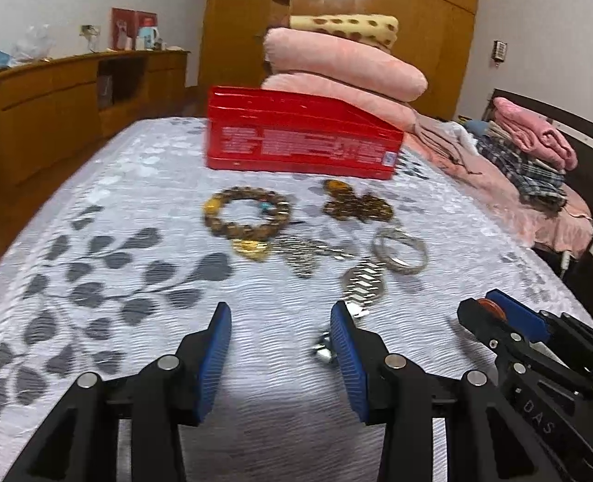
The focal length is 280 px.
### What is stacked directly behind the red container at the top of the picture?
Pink rolled or folded bedding

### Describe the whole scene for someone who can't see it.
A gripper with blue fingertips reaches over a bed covered in a grey sheet with a leaf pattern. Beaded bracelets and silver-coloured jewellery lie on the sheet in front of a red container. Folded bedding and wooden furniture are in the background.

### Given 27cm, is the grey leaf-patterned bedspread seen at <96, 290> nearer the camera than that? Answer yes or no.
Yes

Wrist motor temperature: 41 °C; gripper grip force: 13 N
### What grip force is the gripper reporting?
The gripper is reporting a grip force of 13 N.

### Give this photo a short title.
Jewellery laid out on a bed

